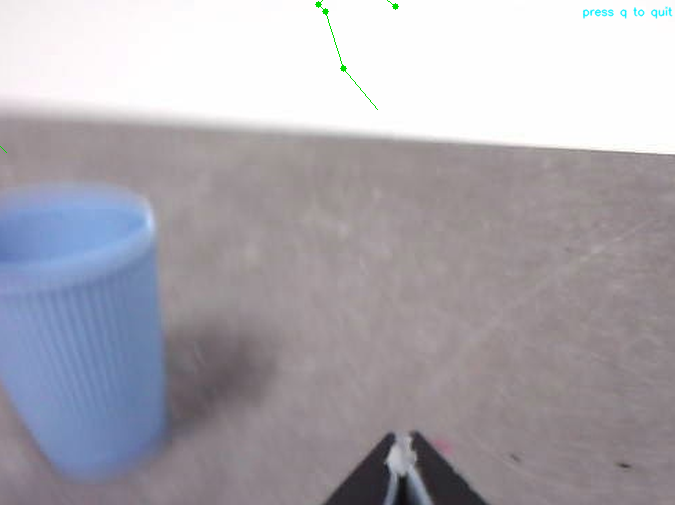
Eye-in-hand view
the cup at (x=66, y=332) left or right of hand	Left
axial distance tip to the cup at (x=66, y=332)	10.5cm
